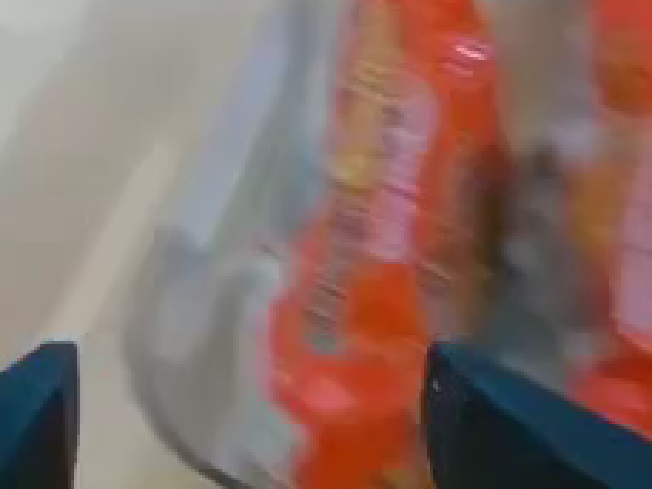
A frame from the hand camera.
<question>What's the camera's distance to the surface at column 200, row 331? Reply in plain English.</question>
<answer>From where the picture was taken, the surface at column 200, row 331 is about 294 mm away.</answer>
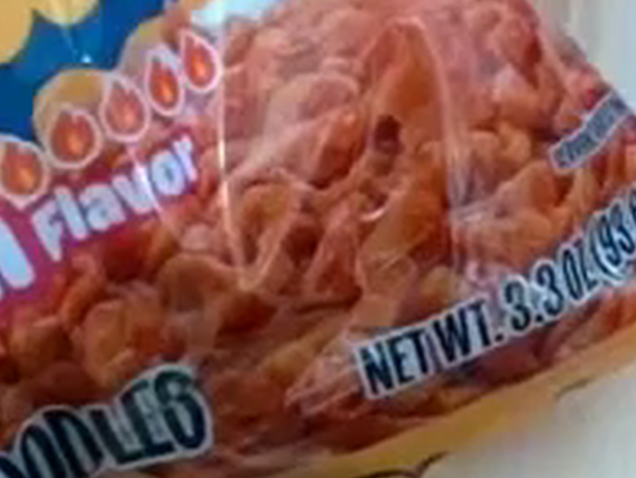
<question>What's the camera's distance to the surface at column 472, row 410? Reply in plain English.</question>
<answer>From where the picture was taken, the surface at column 472, row 410 is about 114 mm away.</answer>
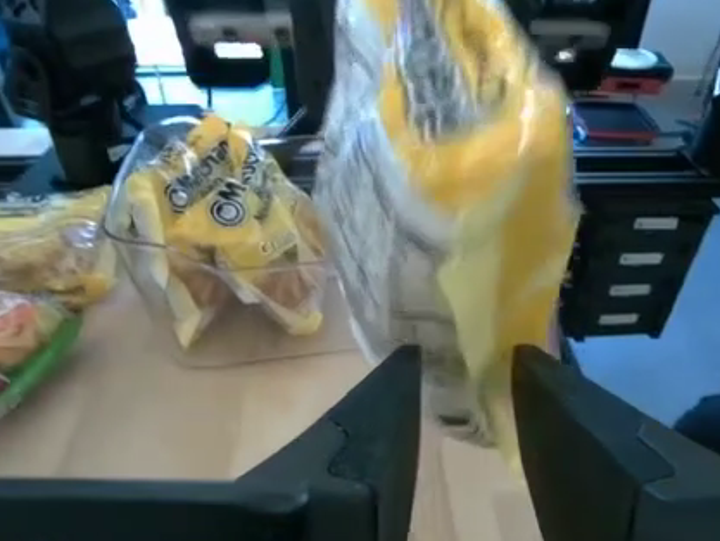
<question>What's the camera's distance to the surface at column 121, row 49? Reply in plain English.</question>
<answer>From where the picture was taken, the surface at column 121, row 49 is about 478 mm away.</answer>
